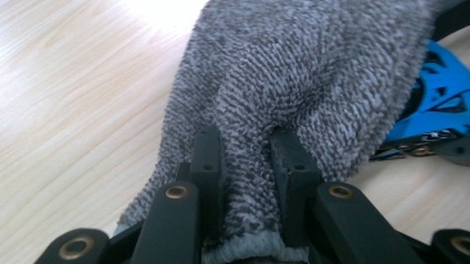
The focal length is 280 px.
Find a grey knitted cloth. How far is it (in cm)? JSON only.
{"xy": [304, 51], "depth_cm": 9.6}
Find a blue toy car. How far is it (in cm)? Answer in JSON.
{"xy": [443, 113], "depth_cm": 13.2}
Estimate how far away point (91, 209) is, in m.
0.166
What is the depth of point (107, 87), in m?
0.204
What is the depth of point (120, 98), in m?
0.198
